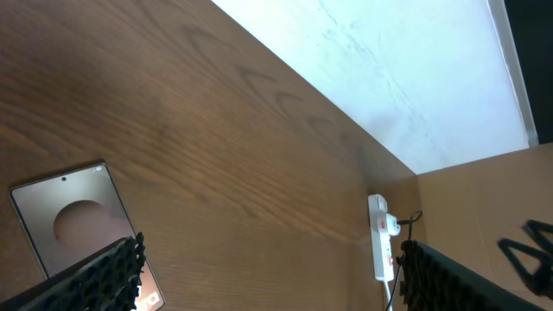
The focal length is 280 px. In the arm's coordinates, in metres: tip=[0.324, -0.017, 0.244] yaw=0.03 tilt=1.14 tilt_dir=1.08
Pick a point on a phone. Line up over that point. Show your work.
Phone: at (67, 204)
Spot straight below the gripper: (71, 276)
Error right in the image ≈ -0.022 m
Error up in the image ≈ 0.060 m
Image right, in the arm's axes = (cos(yaw), sin(yaw)) = (cos(0.03), sin(0.03)) = (1.000, 0.030)
Image up, in the arm's axes = (-sin(yaw), cos(yaw)) = (-0.030, 1.000)
Move = error right × image right + error up × image up = -0.022 × (1.000, 0.030) + 0.060 × (-0.030, 1.000) = (-0.024, 0.059) m
New position = tip + move = (0.324, -0.017) + (-0.024, 0.059) = (0.300, 0.042) m
Distance to move = √((-0.024)² + 0.059²) = 0.064 m
Lined up before the move (within 0.02 m)? 0.064 ≥ 0.02, so no
